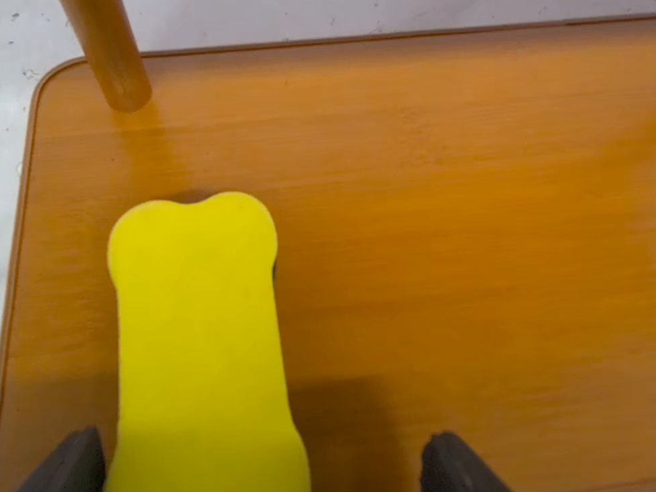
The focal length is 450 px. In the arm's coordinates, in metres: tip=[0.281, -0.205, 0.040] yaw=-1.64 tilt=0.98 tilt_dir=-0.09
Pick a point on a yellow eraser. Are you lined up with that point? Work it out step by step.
Yellow eraser: at (209, 472)
Going straight down, the gripper lands at: (270, 457)
Offset right in the image ≈ -0.012 m
Offset up in the image ≈ -0.003 m
Image right, in the arm's axes = (cos(yaw), sin(yaw)) = (cos(-1.64), sin(-1.64)) = (-0.069, -0.998)
Image up, in the arm's axes = (-sin(yaw), cos(yaw)) = (0.998, -0.069)
Move = offset right * image right + offset up * image up = -0.012 * (-0.069, -0.998) + (-0.003) * (0.998, -0.069) = (-0.002, 0.012) m
New position = tip + move = (0.281, -0.205) + (-0.002, 0.012) = (0.279, -0.193) m
Distance to move = sqrt((-0.002)^2 + 0.012^2) = 0.012 m
Lined up (within 0.02 m)? 0.012 < 0.02, so yes
